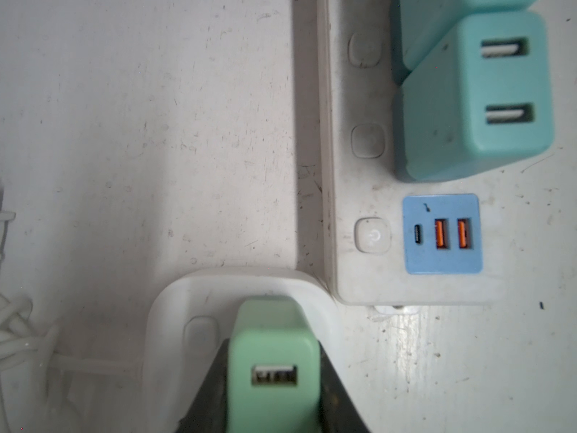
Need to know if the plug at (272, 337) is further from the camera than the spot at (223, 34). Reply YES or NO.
NO
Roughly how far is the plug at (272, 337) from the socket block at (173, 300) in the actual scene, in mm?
68 mm
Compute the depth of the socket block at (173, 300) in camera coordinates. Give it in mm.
115 mm
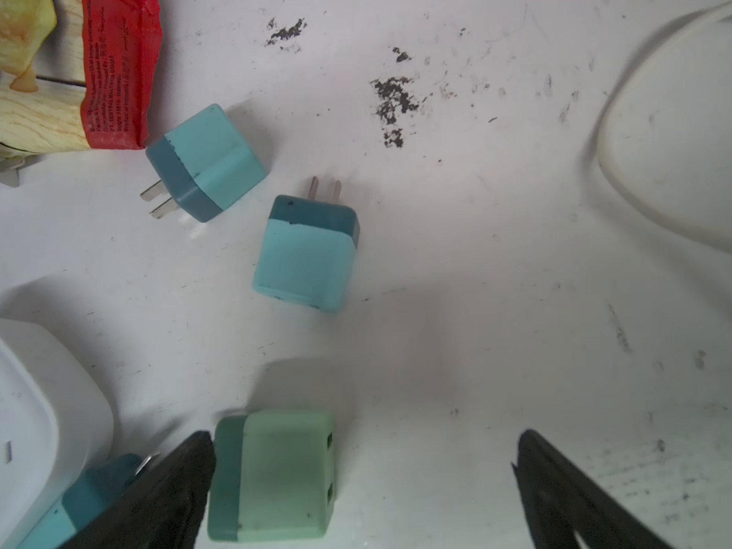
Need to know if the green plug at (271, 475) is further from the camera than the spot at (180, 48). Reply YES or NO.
NO
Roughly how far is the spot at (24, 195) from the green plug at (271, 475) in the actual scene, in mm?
225 mm
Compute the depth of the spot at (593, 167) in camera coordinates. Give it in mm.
162 mm
